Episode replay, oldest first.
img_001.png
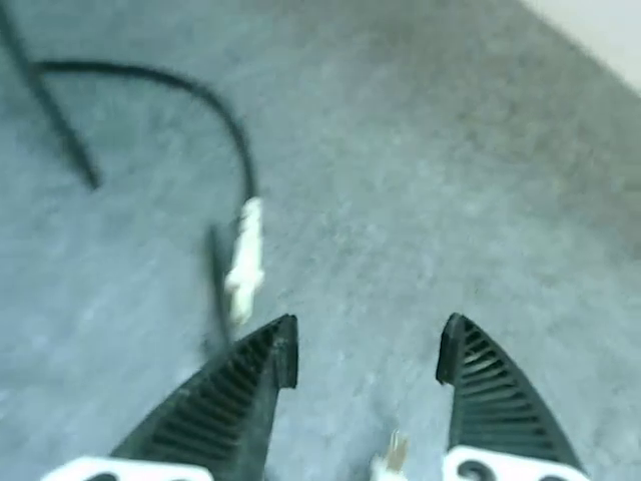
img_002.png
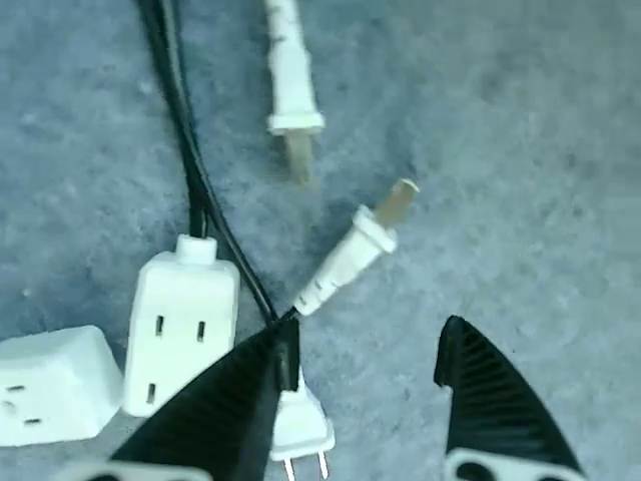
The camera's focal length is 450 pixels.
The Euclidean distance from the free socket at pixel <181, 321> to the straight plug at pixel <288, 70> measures 0.086 m.
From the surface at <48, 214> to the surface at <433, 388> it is 0.159 m.
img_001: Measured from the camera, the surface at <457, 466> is 0.075 m away.
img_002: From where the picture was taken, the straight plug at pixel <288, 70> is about 0.138 m away.
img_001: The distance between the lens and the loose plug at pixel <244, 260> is 0.209 m.
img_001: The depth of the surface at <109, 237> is 0.201 m.
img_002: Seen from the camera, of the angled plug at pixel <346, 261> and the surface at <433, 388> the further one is the surface at <433, 388>.
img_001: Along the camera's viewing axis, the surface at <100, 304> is 0.196 m out.
